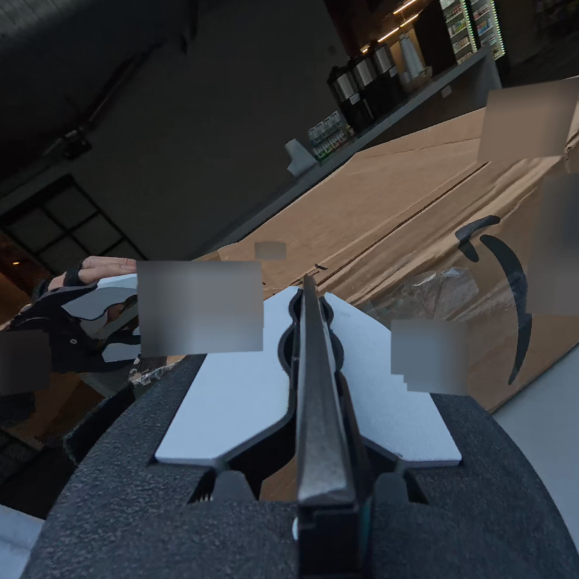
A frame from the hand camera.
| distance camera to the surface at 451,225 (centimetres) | 28 |
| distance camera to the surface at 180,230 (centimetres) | 450 |
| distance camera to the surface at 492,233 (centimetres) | 27 |
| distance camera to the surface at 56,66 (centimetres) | 241 |
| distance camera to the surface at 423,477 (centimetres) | 5 |
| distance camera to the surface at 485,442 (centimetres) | 6 |
